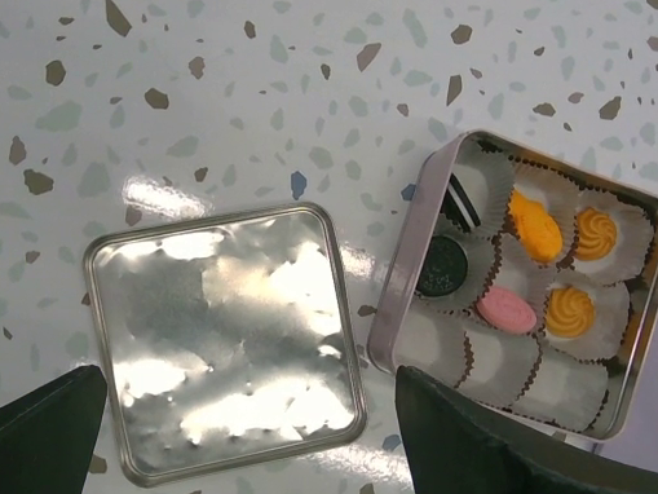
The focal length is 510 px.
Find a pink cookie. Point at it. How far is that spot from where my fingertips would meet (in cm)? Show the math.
Where the fingertips would meet: pixel (247, 376), depth ~ 14.8 cm
Pink cookie: pixel (502, 307), depth ~ 36.6 cm
Forward = object depth - fingertip depth = 36.6 - 14.8 = 21.8 cm
Right of the fingertips ~ 17.3 cm
Down from the fingertips ~ -1.4 cm
Total distance = sqrt(forward**2 + right**2 + down**2) = sqrt(21.8**2 + 17.3**2 + (-1.4)**2) = 27.9 cm
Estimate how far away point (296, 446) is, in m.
0.382
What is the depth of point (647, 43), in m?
0.417
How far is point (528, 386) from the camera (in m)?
0.365
